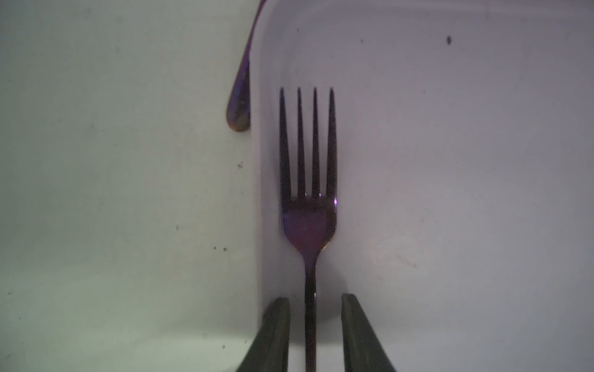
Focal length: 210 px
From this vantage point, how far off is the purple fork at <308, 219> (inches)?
3.4in
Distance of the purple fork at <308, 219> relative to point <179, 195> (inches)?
2.2in
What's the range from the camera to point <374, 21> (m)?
0.079m
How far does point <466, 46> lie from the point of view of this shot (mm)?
81mm
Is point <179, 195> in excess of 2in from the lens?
yep
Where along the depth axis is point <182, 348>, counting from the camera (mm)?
100mm
